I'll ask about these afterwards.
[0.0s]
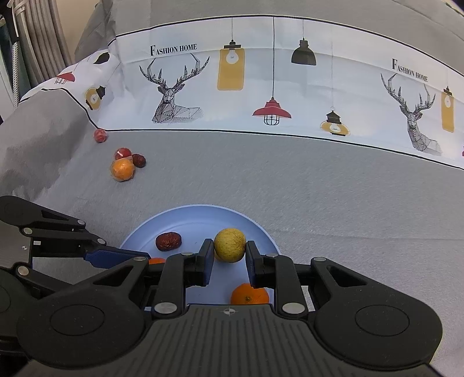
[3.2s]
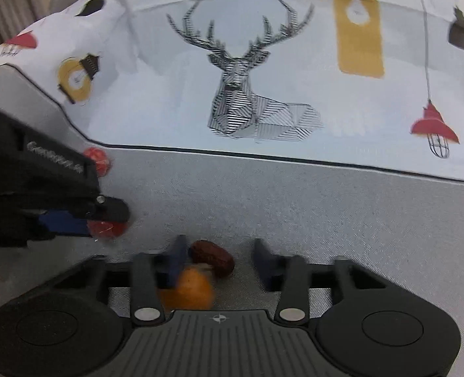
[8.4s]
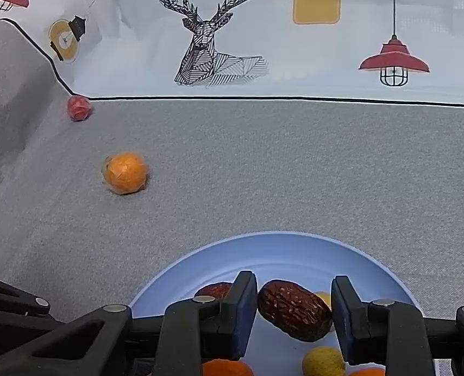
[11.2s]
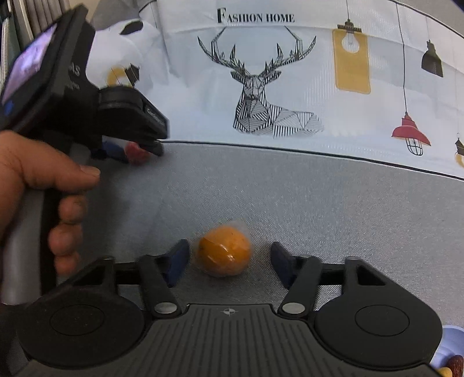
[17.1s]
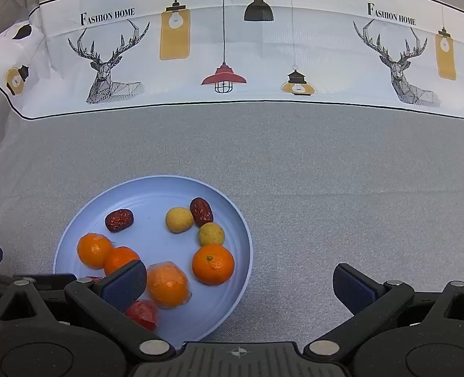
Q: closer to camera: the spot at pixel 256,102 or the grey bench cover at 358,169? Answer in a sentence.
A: Pretty sure it's the grey bench cover at 358,169.
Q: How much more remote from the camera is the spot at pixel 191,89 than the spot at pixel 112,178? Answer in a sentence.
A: Depth difference is 14.1cm.
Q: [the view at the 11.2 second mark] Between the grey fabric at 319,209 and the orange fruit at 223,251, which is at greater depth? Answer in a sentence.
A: The grey fabric is deeper.
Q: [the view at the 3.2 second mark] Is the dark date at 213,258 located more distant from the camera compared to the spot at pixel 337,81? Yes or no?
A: No
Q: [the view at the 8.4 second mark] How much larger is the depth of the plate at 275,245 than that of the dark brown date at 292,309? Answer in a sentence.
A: Depth difference is 13.7cm.
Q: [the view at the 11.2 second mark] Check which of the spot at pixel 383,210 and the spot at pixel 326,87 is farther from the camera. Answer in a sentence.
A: It would be the spot at pixel 326,87.
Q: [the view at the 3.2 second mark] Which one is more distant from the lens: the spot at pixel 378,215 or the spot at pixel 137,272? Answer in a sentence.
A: The spot at pixel 378,215, it's more distant.
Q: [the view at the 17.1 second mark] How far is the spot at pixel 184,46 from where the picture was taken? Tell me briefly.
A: Around 52.1cm.
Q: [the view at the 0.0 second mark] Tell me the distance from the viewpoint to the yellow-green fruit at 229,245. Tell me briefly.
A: Maybe 14.6cm.
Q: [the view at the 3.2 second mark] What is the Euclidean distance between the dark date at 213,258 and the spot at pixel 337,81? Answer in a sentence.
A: It comes to 23.7cm.
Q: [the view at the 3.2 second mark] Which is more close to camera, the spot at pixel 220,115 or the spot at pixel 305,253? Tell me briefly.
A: Looks like the spot at pixel 305,253.
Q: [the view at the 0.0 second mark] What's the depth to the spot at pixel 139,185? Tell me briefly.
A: Roughly 34.2cm from the viewpoint.
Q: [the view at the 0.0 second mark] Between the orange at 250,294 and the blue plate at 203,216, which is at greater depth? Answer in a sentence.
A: It would be the blue plate.
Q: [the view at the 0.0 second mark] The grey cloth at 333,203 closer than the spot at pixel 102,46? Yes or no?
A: Yes
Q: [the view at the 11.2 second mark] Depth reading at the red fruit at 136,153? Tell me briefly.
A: About 24.9cm from the camera.
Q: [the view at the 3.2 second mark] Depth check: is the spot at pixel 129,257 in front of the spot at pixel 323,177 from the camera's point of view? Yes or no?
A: Yes
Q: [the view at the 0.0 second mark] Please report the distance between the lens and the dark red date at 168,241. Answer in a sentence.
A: I'd say 25.1cm.
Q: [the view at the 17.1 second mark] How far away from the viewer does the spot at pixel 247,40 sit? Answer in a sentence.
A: Its depth is about 51.3cm.
